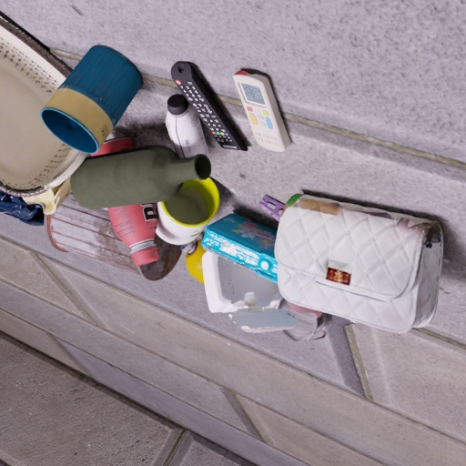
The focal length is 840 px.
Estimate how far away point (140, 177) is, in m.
1.011
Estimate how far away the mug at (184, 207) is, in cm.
117.9
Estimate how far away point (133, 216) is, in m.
1.132
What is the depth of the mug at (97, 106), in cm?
102.0
